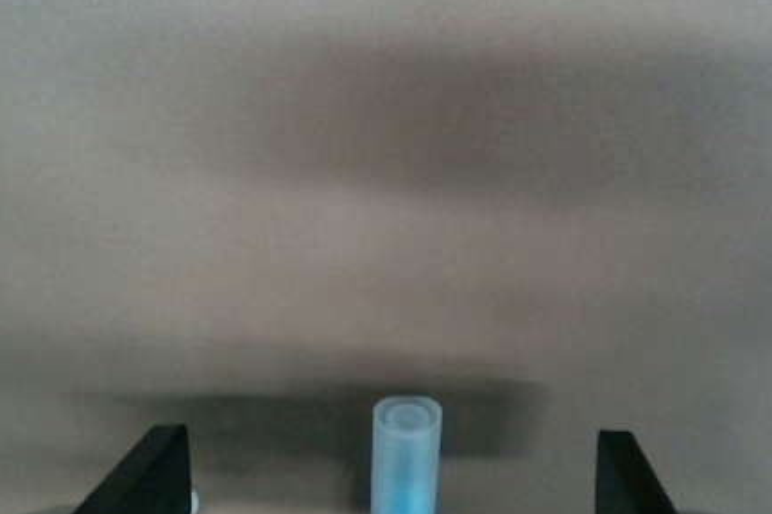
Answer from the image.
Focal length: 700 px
Operator: How much should the hand move in the plane normal to the approach direction to point right at the blue marker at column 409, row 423?
Robot: 0.2 centimetres to the right; 0.9 centimetres up
Operator: what is distance of the blue marker to the camera
Robot: 15.6 centimetres
